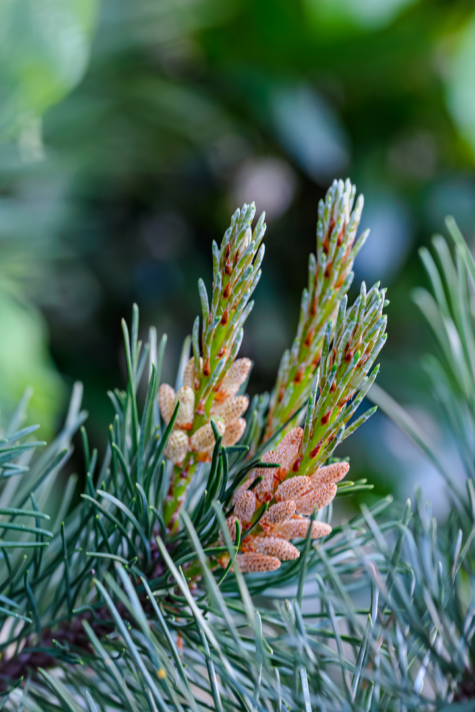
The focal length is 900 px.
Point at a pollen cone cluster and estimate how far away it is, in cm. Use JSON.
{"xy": [280, 506], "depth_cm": 22.5}
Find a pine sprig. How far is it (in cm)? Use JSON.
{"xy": [319, 300], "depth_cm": 25.3}
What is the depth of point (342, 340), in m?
0.22
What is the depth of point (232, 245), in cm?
22.8
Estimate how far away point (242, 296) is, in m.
0.23
